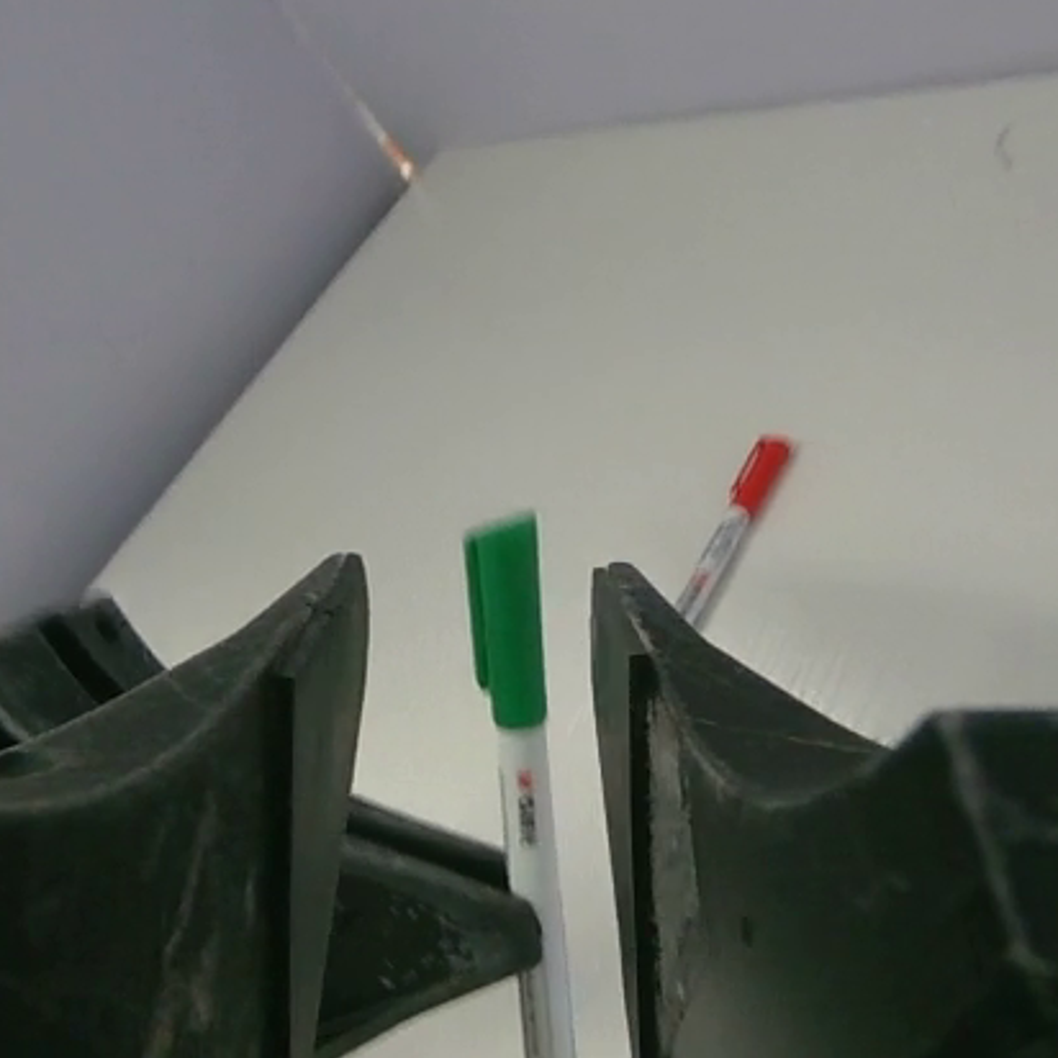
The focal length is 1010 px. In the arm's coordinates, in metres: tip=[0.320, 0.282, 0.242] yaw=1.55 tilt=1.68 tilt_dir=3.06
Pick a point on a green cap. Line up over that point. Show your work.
Green cap: at (504, 553)
Going straight down, the gripper lands at: (916, 1025)
Gap right in the image: about -0.013 m
Gap up in the image: about 0.026 m
Image right, in the arm's axes = (cos(yaw), sin(yaw)) = (cos(1.55), sin(1.55)) = (0.021, 1.000)
Image up, in the arm's axes = (-sin(yaw), cos(yaw)) = (-1.000, 0.021)
Move = gap right * image right + gap up * image up = -0.013 * (0.021, 1.000) + 0.026 * (-1.000, 0.021) = (-0.026, -0.012) m
New position = tip + move = (0.320, 0.282) + (-0.026, -0.012) = (0.294, 0.270) m
Length of the move = sqrt((-0.026)^2 + (-0.012)^2) = 0.029 m
Lined up before moving (within 0.02 m)? 0.029 >= 0.02, so no
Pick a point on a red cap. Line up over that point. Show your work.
Red cap: at (771, 453)
Going straight down, the gripper lands at: (916, 1025)
Gap right in the image: about 0.002 m
Gap up in the image: about 0.226 m
Image right, in the arm's axes = (cos(yaw), sin(yaw)) = (cos(1.55), sin(1.55)) = (0.021, 1.000)
Image up, in the arm's axes = (-sin(yaw), cos(yaw)) = (-1.000, 0.021)
Move = gap right * image right + gap up * image up = 0.002 * (0.021, 1.000) + 0.226 * (-1.000, 0.021) = (-0.226, 0.007) m
New position = tip + move = (0.320, 0.282) + (-0.226, 0.007) = (0.094, 0.289) m
Length of the move = sqrt((-0.226)^2 + 0.007^2) = 0.226 m
Lined up before moving (within 0.02 m)? 0.226 >= 0.02, so no
